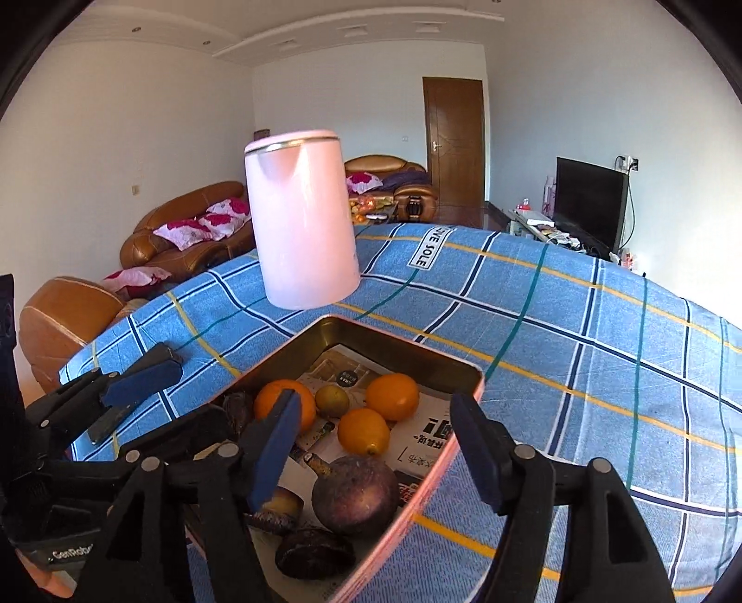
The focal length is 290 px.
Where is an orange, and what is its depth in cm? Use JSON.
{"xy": [393, 394], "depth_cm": 19.2}
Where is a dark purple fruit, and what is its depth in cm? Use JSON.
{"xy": [313, 553], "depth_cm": 10.1}
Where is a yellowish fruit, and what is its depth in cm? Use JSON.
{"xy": [361, 430], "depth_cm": 17.0}
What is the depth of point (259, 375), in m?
0.206
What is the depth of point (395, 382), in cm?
19.8
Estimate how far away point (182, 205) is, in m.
2.081
